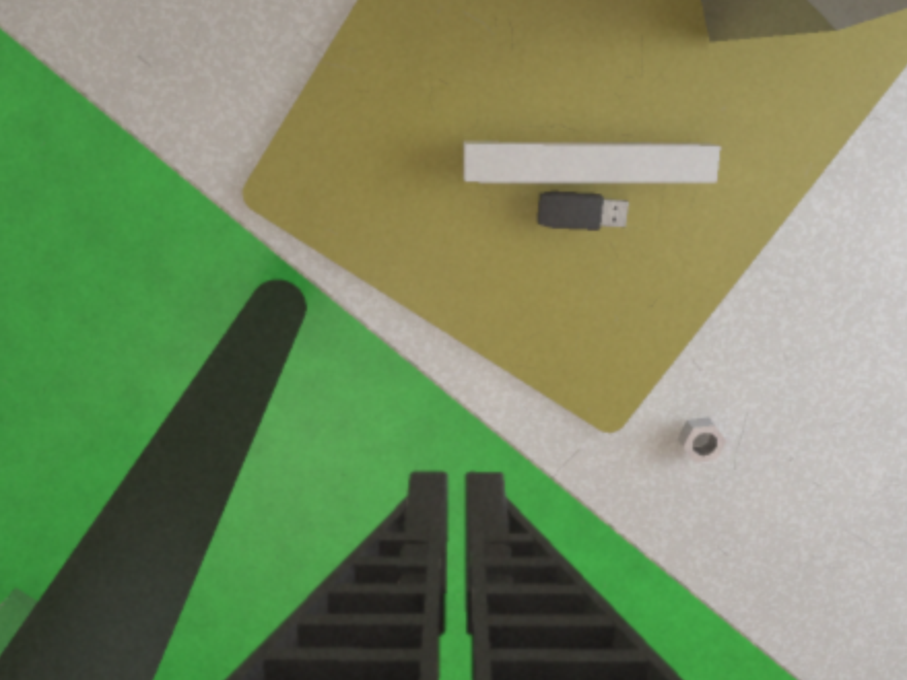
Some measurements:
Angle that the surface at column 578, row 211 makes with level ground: 0°
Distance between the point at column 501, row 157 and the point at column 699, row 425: 7 in
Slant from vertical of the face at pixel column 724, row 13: 0°
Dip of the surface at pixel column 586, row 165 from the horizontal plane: 0°
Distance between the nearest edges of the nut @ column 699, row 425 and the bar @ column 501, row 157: 5 in
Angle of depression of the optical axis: 72°
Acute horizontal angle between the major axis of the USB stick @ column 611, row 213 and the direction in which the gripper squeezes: 3°
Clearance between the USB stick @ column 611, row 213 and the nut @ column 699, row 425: 4 in
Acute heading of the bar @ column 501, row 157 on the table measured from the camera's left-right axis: 1°
